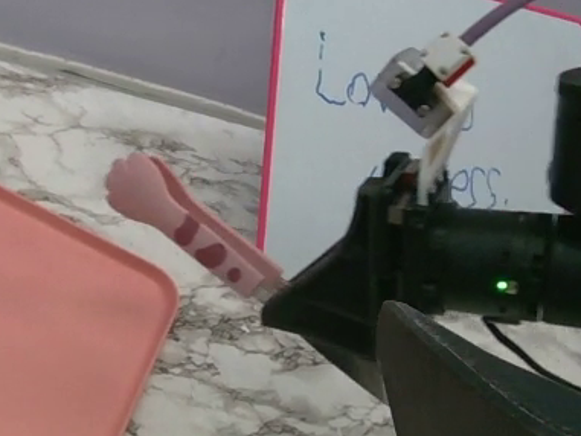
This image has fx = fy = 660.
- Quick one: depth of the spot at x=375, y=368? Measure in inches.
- The depth of the spot at x=375, y=368 is 15.3 in.
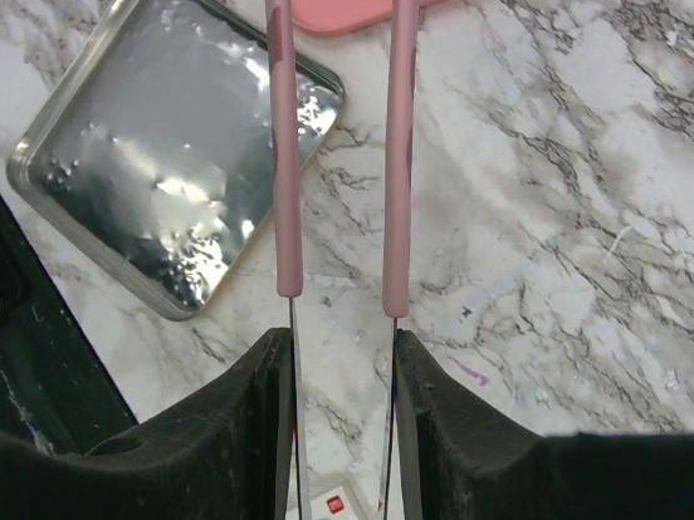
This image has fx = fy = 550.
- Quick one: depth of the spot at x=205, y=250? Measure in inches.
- The depth of the spot at x=205, y=250 is 13.9 in.
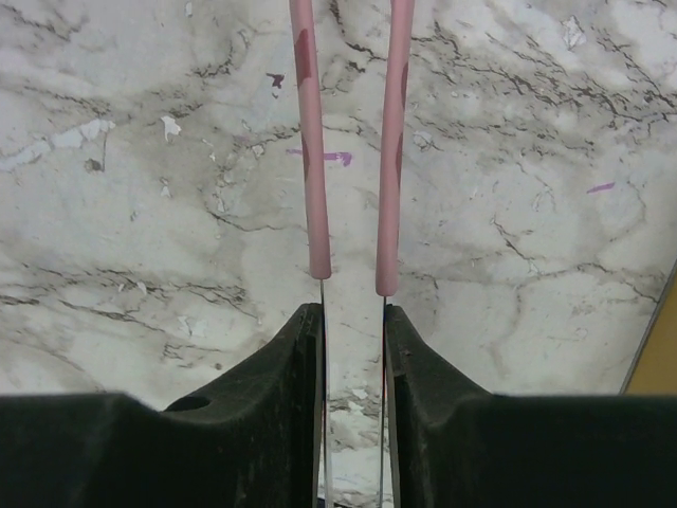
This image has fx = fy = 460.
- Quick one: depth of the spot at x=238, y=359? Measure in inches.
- The depth of the spot at x=238, y=359 is 9.2 in.
